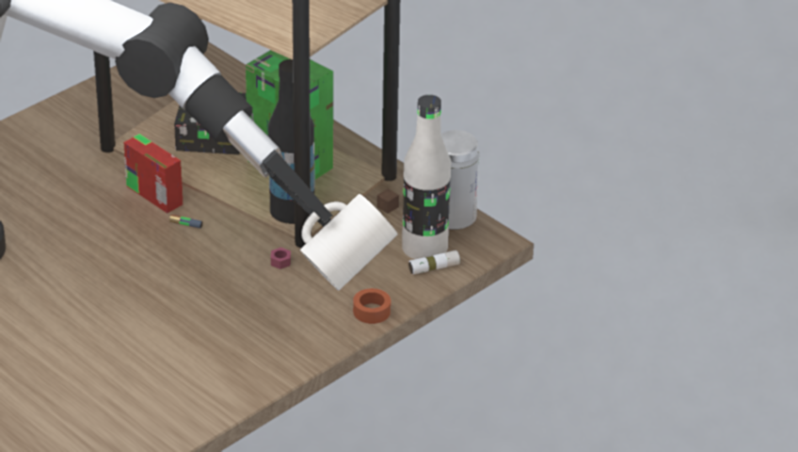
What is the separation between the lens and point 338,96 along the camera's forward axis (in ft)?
15.84

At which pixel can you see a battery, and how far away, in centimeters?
[185,221], 303.9 centimeters

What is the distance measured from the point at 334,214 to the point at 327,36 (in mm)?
283

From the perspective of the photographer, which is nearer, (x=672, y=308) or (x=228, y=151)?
(x=228, y=151)

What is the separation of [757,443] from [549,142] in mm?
945

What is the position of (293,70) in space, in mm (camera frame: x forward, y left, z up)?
(2850, 131, 193)

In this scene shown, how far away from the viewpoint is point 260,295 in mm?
2934

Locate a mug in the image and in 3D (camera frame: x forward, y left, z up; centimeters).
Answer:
[346, 240], at (268.2, 6.1, -1.7)

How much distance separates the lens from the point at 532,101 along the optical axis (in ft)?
15.84

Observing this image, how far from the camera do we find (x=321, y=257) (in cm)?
268.0

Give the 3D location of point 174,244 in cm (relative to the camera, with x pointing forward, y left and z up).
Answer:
(301.4, 29.4, -2.4)

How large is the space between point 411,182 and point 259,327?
0.879 feet

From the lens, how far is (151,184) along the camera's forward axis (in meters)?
3.06

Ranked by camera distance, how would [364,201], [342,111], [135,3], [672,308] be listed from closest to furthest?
[364,201] < [672,308] < [342,111] < [135,3]

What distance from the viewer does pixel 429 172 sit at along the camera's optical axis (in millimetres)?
2911

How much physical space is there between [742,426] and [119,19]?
1725mm

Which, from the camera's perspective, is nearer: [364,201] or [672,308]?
[364,201]

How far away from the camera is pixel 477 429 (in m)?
4.02

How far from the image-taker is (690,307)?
4.30m
